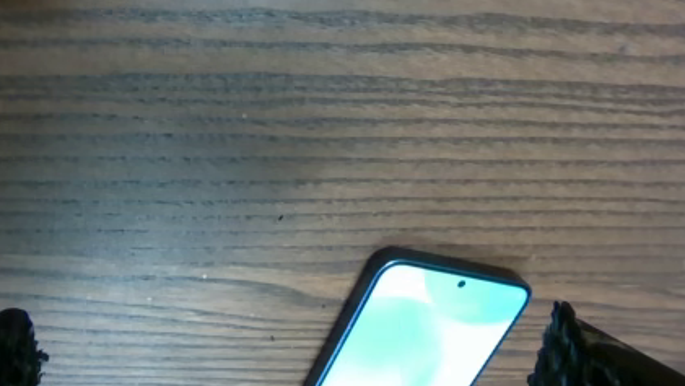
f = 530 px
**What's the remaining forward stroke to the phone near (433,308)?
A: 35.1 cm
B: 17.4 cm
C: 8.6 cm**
C

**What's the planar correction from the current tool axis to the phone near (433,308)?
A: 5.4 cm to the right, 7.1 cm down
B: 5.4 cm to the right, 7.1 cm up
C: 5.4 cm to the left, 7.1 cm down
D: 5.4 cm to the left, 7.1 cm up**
A

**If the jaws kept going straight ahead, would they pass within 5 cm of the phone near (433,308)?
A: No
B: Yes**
A

